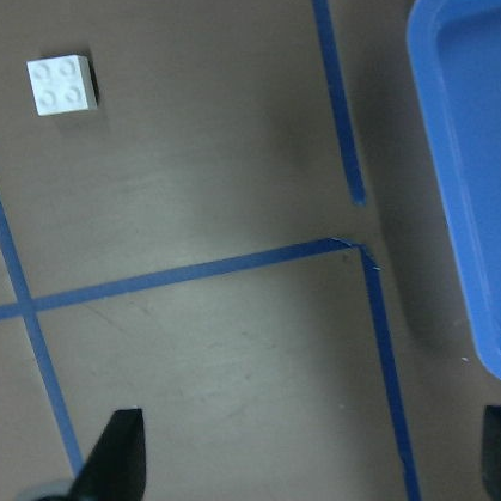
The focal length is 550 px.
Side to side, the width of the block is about 36 millimetres.
